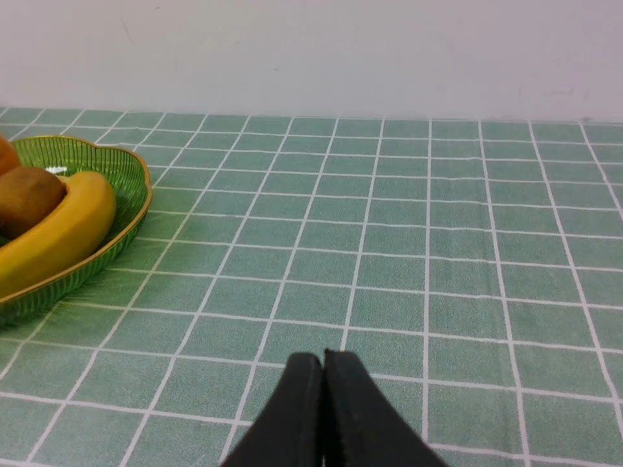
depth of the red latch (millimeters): Can't see any red latch
camera range to the green gold-rimmed plate (millimeters): 488
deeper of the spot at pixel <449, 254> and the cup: No cup in view
